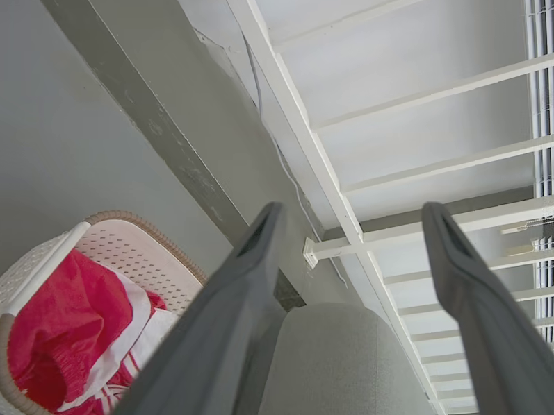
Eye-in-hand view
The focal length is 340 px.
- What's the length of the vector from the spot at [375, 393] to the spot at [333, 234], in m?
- My estimate is 0.634 meters.
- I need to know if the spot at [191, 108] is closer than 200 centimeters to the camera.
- Yep.
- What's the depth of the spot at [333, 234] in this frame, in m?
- Approximately 1.172 meters.
